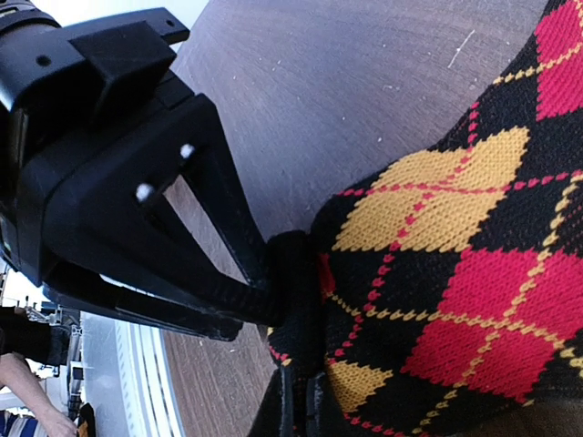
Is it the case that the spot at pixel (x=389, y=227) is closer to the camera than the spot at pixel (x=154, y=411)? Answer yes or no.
Yes
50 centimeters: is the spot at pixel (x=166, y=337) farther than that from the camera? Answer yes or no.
No
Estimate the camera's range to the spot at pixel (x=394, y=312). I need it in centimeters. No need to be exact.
7
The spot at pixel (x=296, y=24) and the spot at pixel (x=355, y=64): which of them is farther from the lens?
spot at pixel (x=296, y=24)
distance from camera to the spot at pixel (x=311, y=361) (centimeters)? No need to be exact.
8
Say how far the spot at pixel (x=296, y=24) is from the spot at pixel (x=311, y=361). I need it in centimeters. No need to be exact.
18
